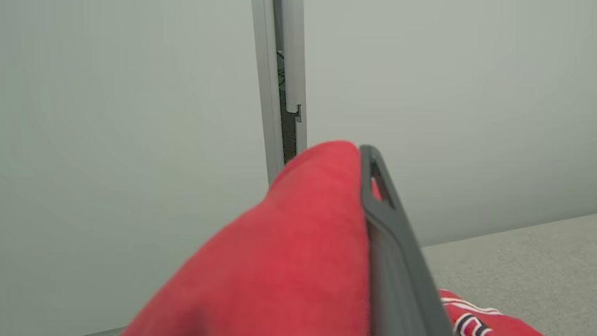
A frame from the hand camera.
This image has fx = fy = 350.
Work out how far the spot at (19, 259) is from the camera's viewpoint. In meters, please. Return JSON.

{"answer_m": 0.654}

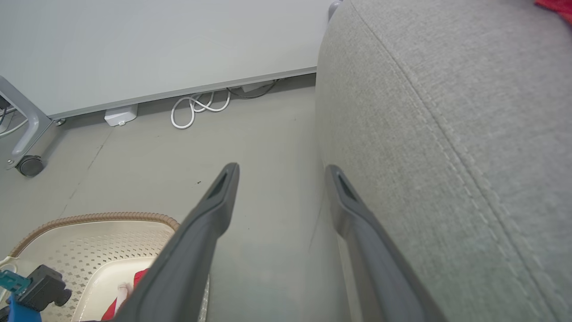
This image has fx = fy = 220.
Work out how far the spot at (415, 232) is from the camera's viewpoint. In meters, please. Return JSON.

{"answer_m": 0.112}

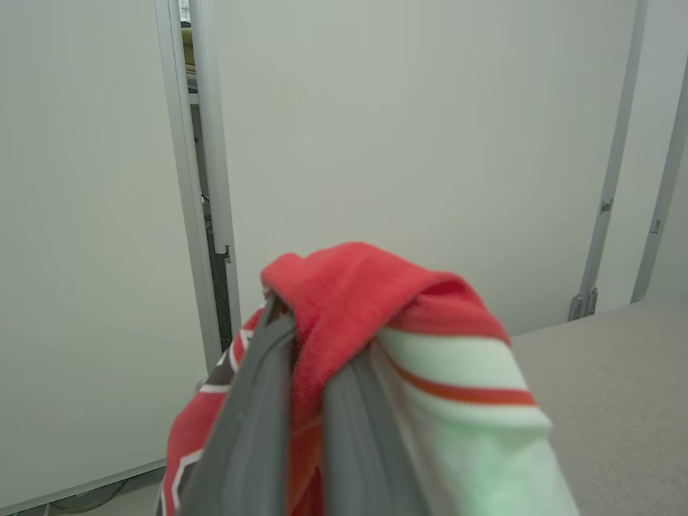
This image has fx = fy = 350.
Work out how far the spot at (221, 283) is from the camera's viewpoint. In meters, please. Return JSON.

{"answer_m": 0.607}

